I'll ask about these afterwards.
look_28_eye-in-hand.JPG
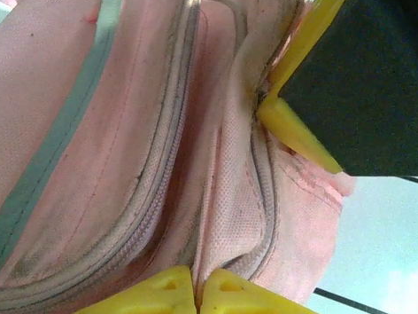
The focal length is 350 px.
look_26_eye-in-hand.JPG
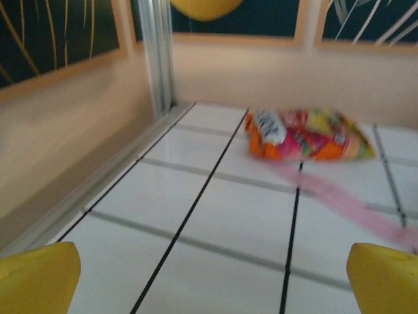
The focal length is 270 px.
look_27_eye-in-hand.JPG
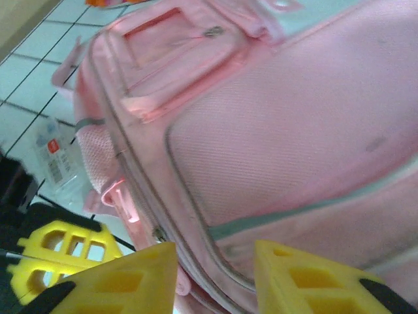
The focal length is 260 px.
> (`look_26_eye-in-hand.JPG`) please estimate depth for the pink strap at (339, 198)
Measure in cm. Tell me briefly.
Somewhere near 28.6 centimetres.
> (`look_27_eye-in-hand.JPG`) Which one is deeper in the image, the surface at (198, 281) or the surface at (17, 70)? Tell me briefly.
The surface at (17, 70), I'd say.
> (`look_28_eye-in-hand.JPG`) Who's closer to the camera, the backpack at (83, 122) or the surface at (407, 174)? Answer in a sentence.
The surface at (407, 174) is the nearer one.
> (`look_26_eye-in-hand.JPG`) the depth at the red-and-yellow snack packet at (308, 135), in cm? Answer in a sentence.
I'd estimate 33.3 centimetres.
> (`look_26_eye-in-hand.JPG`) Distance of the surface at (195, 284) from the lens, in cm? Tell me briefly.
20.8 centimetres or so.
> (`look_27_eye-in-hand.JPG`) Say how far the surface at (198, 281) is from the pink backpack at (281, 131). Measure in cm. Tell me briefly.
roughly 11.1 centimetres
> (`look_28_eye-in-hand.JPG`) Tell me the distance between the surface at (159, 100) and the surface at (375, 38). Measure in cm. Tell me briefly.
Roughly 7.5 centimetres.
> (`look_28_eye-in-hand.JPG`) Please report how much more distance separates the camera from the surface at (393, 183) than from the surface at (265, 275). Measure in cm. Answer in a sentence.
That's about 15.2 centimetres.
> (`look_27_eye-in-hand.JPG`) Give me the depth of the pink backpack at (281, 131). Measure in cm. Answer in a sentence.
I'd estimate 16.6 centimetres.
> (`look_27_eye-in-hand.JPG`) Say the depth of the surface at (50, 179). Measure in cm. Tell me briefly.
Approximately 30.7 centimetres.
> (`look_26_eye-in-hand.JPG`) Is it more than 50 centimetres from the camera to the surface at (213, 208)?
No.
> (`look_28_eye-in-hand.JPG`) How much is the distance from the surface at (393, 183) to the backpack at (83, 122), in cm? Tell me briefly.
roughly 22.4 centimetres
